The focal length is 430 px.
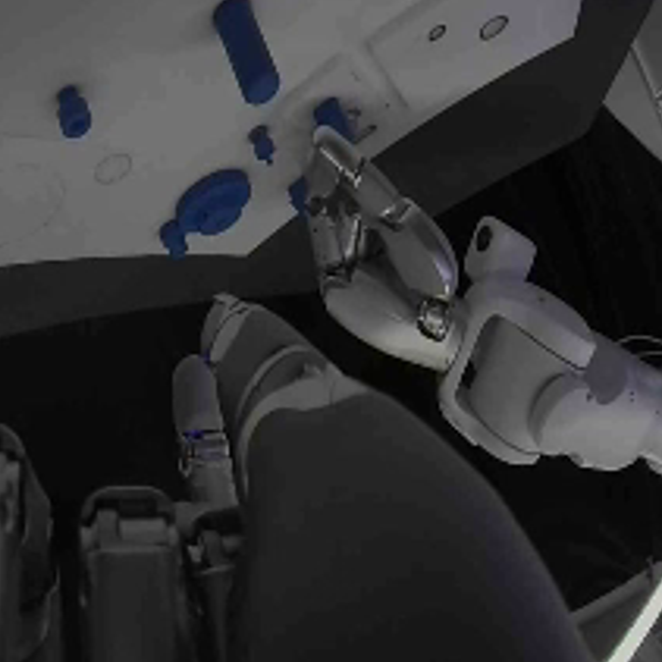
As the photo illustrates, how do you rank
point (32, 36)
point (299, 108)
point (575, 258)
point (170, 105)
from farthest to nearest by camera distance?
point (575, 258) → point (299, 108) → point (170, 105) → point (32, 36)

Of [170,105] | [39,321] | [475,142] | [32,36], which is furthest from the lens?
[475,142]

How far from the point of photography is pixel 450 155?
20.23 inches

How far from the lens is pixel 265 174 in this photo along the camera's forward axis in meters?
0.346

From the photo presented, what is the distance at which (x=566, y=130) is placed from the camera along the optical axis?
59.4 cm

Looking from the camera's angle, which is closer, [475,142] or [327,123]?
[327,123]

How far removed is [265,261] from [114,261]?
0.807 ft

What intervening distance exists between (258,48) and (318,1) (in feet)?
0.211

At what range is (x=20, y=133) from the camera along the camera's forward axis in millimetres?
147

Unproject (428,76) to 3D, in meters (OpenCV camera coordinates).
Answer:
(0.073, -0.156, 0.304)

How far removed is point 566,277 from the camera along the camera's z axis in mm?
1173

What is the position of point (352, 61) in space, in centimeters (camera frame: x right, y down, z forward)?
(1.5, -13.9, 25.8)

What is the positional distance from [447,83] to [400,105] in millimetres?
43

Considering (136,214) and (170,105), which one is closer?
(170,105)

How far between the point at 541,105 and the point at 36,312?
0.561 metres

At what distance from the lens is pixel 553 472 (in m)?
1.117

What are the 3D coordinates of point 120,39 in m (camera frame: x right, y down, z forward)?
(-0.079, -0.097, 0.145)

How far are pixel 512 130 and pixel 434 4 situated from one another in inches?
13.48

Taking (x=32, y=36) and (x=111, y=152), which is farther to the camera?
(x=111, y=152)

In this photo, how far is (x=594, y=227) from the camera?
1.194 m

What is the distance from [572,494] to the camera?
110.8 cm

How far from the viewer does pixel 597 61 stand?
392mm

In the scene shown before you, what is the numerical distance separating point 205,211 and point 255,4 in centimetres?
16.3
